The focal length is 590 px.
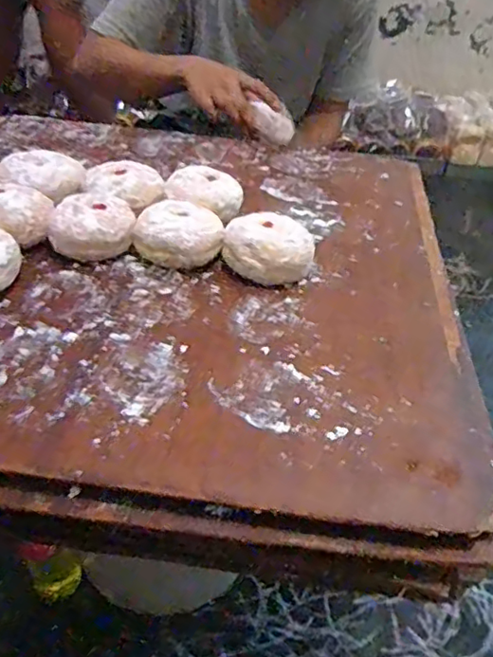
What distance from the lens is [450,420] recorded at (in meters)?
0.440

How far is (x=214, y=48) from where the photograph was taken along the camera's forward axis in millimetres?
1077

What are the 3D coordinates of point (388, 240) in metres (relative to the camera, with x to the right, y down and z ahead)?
(0.150, -0.093, 0.626)

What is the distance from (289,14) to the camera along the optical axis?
3.397 ft

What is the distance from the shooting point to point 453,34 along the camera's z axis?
2040 mm

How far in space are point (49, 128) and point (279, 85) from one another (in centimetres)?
48.1

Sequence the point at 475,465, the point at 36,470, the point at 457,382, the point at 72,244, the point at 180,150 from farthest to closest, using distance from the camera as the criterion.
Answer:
the point at 180,150 > the point at 72,244 > the point at 457,382 > the point at 475,465 > the point at 36,470

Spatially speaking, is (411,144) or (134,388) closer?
(134,388)

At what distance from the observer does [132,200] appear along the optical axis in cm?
59.9

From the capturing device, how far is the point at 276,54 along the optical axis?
3.527 ft

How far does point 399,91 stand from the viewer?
6.440 ft

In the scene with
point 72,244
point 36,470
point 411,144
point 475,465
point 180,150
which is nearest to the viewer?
point 36,470

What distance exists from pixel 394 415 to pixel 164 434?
171 millimetres

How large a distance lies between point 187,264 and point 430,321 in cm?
22.6

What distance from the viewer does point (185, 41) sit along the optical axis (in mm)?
1074

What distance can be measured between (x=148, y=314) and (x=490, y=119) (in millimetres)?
1723

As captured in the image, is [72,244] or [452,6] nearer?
[72,244]

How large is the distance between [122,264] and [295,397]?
22.4 centimetres

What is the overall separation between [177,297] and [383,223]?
266 mm

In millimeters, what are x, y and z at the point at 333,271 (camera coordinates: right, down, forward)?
(85, -55, 575)

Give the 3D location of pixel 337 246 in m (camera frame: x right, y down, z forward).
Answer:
(0.094, -0.084, 0.611)

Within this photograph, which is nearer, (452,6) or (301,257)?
(301,257)

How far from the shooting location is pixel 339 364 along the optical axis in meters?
0.472
